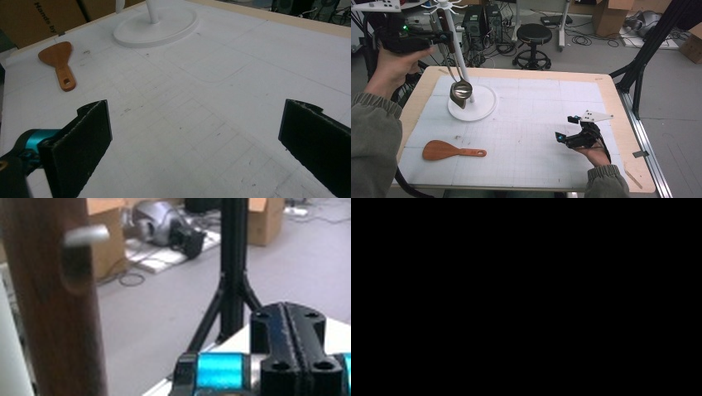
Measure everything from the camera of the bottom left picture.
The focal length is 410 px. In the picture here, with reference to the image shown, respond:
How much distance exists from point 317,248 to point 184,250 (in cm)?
94.4

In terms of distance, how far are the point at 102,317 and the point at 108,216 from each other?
589mm

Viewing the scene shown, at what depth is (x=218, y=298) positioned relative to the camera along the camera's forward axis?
1.680 m

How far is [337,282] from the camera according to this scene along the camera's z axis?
7.646 feet

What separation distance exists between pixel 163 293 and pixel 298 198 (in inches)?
81.62

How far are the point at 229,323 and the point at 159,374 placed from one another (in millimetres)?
360

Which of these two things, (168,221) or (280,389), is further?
(168,221)

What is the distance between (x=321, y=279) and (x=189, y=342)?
0.982 meters

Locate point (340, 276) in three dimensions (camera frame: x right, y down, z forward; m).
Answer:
(1.010, -0.130, 2.394)

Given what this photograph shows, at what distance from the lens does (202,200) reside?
3483 mm

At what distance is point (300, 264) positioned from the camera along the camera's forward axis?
2558mm

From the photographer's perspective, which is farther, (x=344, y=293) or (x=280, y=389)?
(x=344, y=293)

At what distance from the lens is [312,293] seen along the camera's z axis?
222.2cm

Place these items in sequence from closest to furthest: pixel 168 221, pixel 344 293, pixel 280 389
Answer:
pixel 280 389 < pixel 344 293 < pixel 168 221

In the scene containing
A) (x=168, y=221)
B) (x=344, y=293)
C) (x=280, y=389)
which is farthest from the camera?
(x=168, y=221)

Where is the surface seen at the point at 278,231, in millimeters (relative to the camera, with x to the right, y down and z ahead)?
(761, -488, 2970)

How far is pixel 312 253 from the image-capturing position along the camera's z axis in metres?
2.692

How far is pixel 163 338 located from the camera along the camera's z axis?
6.268 feet

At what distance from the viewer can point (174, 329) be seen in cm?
197.9

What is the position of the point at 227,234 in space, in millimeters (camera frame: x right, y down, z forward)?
(204, -239, 1580)

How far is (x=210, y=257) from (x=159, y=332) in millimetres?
914

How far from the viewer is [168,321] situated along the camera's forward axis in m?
2.037
